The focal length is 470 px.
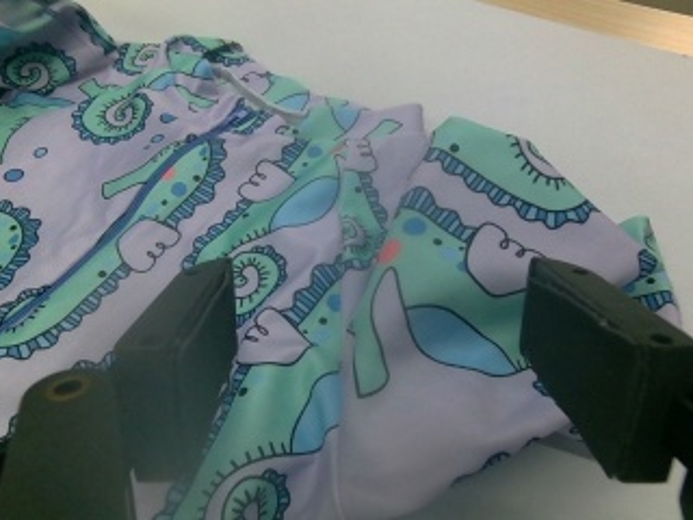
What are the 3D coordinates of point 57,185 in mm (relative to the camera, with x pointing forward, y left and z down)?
(203, 127, -33)

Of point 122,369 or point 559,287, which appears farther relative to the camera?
point 559,287

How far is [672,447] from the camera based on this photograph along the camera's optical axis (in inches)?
2.78

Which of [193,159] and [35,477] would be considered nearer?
[35,477]

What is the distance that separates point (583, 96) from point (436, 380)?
0.647 feet

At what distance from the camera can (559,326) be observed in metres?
0.09

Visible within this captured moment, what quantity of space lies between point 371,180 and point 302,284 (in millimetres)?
59

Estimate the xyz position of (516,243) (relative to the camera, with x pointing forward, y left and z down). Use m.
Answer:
(0.138, -0.050, -0.005)

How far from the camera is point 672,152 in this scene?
0.731 ft

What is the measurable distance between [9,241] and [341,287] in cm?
13.6

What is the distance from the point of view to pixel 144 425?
0.222 feet

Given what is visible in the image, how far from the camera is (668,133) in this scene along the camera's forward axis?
0.759 ft

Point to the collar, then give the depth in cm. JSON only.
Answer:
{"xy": [252, 92], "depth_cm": 23.7}

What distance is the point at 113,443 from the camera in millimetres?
55

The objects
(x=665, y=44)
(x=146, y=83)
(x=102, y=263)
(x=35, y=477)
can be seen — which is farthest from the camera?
(x=665, y=44)

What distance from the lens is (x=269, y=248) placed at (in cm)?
17.8

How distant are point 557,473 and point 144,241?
6.38 inches

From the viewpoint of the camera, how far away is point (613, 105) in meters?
0.24
